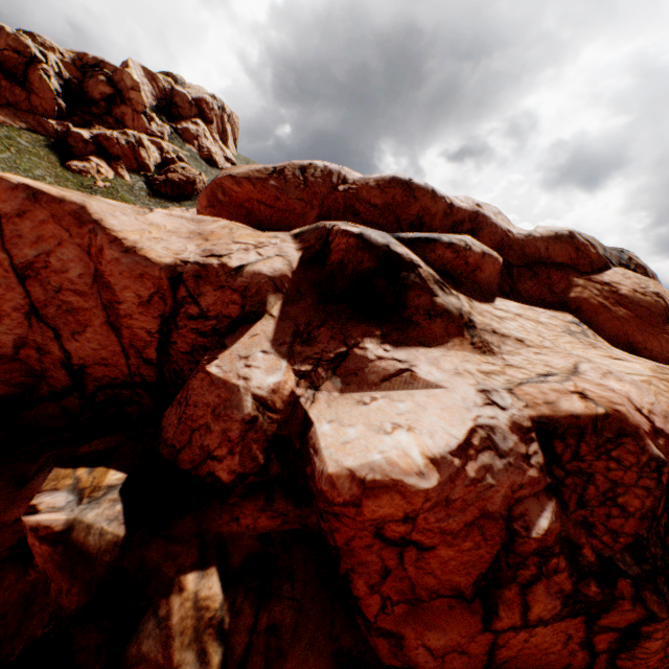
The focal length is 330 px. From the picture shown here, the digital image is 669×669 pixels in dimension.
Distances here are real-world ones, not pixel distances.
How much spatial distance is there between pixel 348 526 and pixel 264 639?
3773 mm

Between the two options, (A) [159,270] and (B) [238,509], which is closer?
(B) [238,509]

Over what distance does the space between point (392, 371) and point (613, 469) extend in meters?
7.31

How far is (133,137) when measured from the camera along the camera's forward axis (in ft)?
178

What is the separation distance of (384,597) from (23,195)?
21.8m

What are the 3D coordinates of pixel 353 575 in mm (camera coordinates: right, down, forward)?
(567, 7068, 9812)

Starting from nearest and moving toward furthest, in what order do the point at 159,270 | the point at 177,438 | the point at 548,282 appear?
the point at 177,438 < the point at 159,270 < the point at 548,282

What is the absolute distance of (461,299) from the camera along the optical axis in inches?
667

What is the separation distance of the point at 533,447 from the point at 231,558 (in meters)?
9.89

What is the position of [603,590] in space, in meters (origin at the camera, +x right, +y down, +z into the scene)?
(7.27, 6.90, 9.03)

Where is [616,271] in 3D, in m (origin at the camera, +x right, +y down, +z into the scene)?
(19.71, -4.43, 23.41)

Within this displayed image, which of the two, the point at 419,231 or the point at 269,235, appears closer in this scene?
the point at 269,235

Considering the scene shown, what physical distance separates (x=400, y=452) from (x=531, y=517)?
4.10 m

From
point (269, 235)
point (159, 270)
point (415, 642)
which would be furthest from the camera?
point (269, 235)

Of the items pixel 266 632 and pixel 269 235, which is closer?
pixel 266 632

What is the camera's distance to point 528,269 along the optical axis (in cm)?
2236

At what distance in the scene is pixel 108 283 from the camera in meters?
14.9

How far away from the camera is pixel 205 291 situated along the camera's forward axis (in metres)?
15.4

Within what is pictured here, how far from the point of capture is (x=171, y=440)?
489 inches

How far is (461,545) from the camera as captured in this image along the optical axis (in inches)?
364

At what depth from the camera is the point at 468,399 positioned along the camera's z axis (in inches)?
462

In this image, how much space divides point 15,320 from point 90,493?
1050 centimetres

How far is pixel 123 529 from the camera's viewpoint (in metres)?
9.55
